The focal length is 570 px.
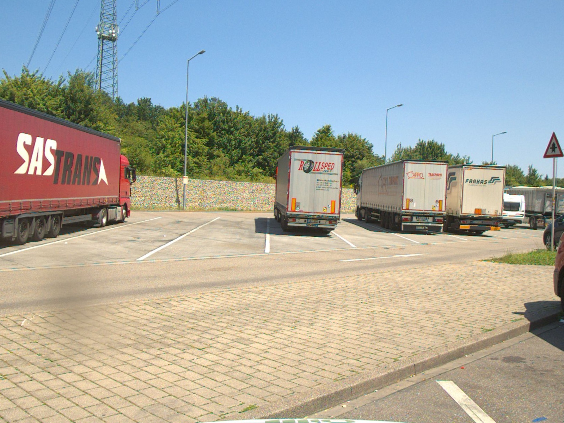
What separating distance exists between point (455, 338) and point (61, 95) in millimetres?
43901

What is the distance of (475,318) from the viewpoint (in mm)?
7532

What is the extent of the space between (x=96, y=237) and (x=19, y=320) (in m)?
15.6

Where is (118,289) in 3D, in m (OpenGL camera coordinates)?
(-2.80, -1.28, -9.78)

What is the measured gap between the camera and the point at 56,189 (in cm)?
1982

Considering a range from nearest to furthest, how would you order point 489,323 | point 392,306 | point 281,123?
point 489,323
point 392,306
point 281,123

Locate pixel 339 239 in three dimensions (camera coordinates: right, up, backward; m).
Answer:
(2.67, -1.24, -26.21)

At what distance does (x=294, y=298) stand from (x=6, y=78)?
42.9 meters

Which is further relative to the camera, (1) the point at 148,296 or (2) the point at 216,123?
(2) the point at 216,123

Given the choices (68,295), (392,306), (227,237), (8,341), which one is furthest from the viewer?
(227,237)

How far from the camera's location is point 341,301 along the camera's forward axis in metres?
8.44

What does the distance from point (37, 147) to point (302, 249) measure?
9.40 meters

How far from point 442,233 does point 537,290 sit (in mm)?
24350

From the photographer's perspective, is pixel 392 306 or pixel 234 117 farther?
pixel 234 117

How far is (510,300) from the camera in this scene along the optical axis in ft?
29.6

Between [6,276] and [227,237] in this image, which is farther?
[227,237]

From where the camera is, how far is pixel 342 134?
7385 centimetres

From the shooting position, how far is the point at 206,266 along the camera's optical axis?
46.5 feet

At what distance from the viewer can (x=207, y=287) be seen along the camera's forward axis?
10310 mm

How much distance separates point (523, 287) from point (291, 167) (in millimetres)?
17050

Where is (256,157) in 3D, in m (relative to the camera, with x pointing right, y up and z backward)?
(-2.66, 5.39, -59.60)

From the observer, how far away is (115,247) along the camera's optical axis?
1816 centimetres

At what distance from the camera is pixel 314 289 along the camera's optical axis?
9.66 m
